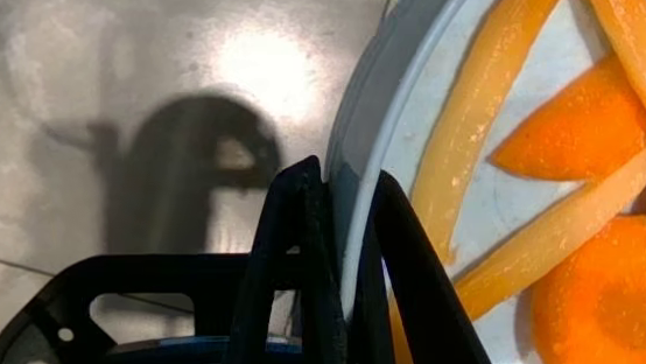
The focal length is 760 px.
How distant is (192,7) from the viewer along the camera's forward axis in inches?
28.30

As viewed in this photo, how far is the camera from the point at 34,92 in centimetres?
69.8

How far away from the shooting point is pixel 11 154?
699mm

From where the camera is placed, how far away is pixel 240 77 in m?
0.729

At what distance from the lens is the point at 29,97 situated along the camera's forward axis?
698mm

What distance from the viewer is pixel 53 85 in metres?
0.701

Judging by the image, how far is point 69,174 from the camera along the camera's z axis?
2.326 ft

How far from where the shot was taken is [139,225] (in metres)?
0.723
